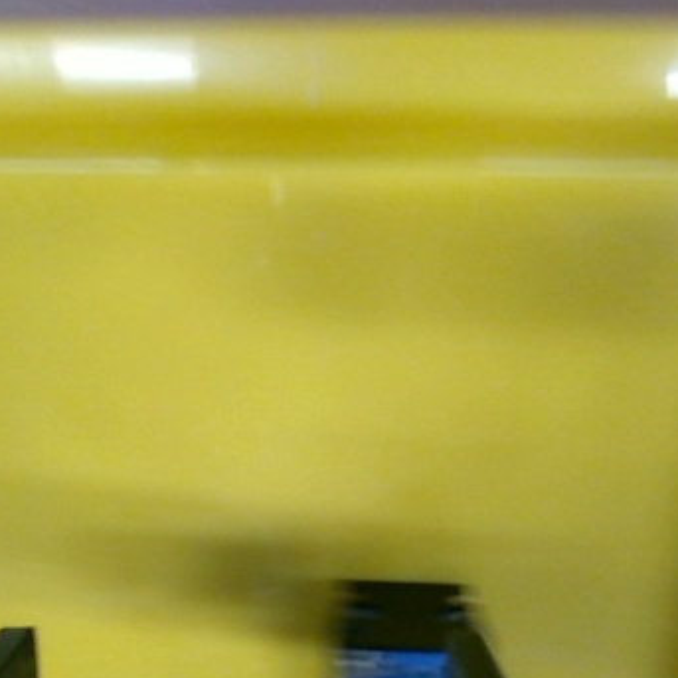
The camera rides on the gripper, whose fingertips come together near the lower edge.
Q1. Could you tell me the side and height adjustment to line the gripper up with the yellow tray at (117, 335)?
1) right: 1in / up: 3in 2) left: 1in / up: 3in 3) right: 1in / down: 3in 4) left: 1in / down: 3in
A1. 2) left: 1in / up: 3in

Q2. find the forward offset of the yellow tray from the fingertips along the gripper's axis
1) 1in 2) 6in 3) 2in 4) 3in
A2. 1) 1in

